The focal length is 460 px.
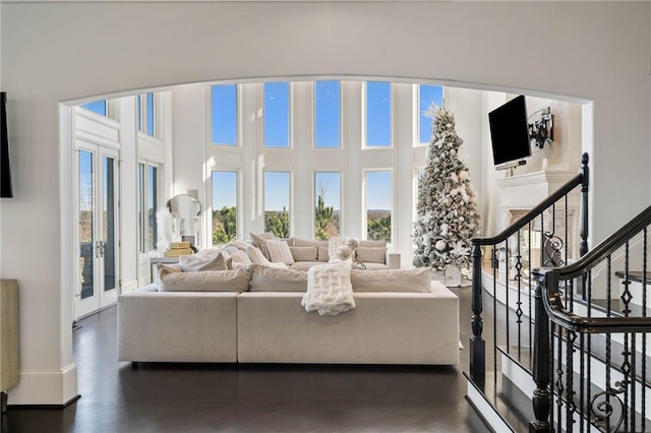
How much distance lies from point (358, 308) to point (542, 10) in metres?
2.81

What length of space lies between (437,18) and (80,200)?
17.4 ft

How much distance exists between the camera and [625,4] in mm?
3334

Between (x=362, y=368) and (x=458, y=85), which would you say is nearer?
(x=458, y=85)

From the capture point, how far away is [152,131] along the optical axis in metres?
9.22

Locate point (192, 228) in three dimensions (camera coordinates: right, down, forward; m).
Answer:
(-2.83, 0.25, 9.73)

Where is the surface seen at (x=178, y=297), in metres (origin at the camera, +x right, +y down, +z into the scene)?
(-1.39, 0.76, 4.31)

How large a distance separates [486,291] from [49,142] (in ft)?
22.9

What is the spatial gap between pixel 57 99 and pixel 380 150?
824 centimetres

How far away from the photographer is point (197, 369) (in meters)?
4.23

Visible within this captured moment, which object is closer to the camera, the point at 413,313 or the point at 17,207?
the point at 17,207

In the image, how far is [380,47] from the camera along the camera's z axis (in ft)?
11.0

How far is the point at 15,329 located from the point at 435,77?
365 cm

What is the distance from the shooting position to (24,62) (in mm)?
3441

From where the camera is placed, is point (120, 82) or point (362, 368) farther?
point (362, 368)

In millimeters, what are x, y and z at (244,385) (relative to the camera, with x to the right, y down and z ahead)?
(-680, 1425, 3832)

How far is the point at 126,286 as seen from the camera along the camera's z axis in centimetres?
770

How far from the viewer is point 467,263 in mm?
8664

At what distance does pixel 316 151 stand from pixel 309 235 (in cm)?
205

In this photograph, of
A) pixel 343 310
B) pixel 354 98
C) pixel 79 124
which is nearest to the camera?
pixel 343 310

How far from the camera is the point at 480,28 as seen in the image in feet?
11.0

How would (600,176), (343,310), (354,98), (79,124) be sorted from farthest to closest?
(354,98)
(79,124)
(343,310)
(600,176)

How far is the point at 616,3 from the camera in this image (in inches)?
131
